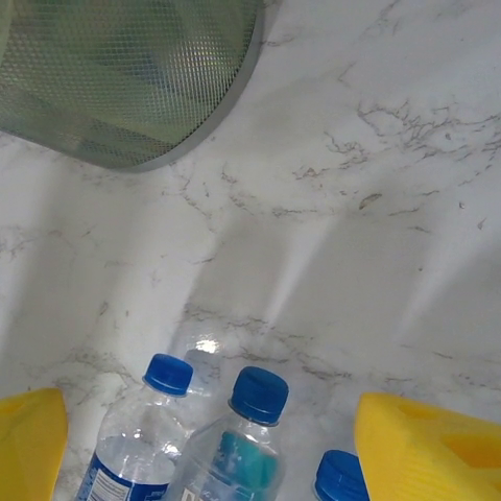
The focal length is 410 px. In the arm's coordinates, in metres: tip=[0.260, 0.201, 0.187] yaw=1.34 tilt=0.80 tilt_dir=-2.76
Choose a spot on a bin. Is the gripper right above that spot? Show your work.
Bin: at (126, 85)
Where the gripper would land: (364, 366)
Offset right in the picture ≈ -0.100 m
Offset up in the picture ≈ 0.159 m
Picture right, in the arm's axes = (cos(yaw), sin(yaw)) = (cos(1.34), sin(1.34)) = (0.229, 0.973)
Picture up, in the arm's axes = (-sin(yaw), cos(yaw)) = (-0.973, 0.229)
Move = offset right × picture right + offset up × picture up = -0.100 × (0.229, 0.973) + 0.159 × (-0.973, 0.229) = (-0.178, -0.061) m
New position = tip + move = (0.260, 0.201) + (-0.178, -0.061) = (0.082, 0.140) m
Distance to move = √((-0.178)² + (-0.061)²) = 0.188 m
Lined up (within 0.02 m)? 0.188 ≥ 0.02, so no
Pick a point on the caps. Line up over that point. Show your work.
Caps: at (260, 392)
Where the gripper would land: (364, 366)
Offset right in the picture ≈ -0.049 m
Offset up in the picture ≈ -0.014 m
Picture right, in the arm's axes = (cos(yaw), sin(yaw)) = (cos(1.34), sin(1.34)) = (0.229, 0.973)
Picture up, in the arm's axes = (-sin(yaw), cos(yaw)) = (-0.973, 0.229)
Move = offset right × picture right + offset up × picture up = -0.049 × (0.229, 0.973) + (-0.014) × (-0.973, 0.229) = (0.002, -0.051) m
New position = tip + move = (0.260, 0.201) + (0.002, -0.051) = (0.262, 0.150) m
Distance to move = √(0.002² + (-0.051)²) = 0.051 m
Lined up to begin with (within 0.02 m)? 0.051 ≥ 0.02, so no
